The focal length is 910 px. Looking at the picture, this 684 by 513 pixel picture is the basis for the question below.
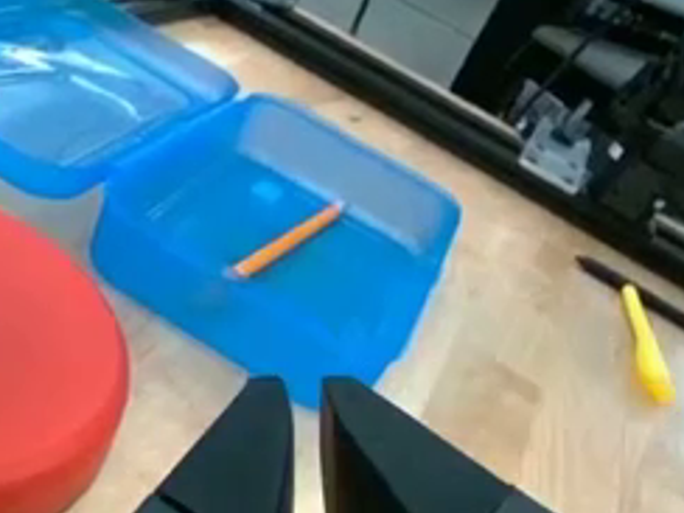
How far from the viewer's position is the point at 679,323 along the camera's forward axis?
646 mm

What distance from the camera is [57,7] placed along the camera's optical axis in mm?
530

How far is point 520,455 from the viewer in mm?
413

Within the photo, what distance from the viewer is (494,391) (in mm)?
450

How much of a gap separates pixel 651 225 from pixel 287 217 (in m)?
0.36

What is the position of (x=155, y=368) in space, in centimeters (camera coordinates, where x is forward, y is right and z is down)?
(33.6, -7.1, 4.2)

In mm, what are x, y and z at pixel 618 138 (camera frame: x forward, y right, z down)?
(757, 215, -94)

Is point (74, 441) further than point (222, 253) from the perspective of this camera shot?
No

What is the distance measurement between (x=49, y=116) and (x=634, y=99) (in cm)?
47.5

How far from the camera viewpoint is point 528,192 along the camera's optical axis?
0.73 meters

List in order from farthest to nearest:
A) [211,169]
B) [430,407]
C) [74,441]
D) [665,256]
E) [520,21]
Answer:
[520,21] > [665,256] > [211,169] > [430,407] > [74,441]

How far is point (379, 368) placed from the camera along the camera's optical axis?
35.2 centimetres

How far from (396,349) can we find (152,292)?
0.323ft

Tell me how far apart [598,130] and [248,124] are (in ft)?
1.60

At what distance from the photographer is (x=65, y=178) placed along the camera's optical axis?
1.190 feet

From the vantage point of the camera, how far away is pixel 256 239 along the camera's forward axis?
457mm

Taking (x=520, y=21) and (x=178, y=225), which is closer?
(x=178, y=225)

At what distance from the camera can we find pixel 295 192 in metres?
0.52

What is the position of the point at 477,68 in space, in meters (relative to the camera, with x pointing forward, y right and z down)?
(1.204, 0.170, -0.242)

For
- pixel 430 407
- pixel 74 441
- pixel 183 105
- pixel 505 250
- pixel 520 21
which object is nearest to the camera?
pixel 74 441

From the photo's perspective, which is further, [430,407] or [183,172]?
[183,172]

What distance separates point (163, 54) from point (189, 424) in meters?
0.29
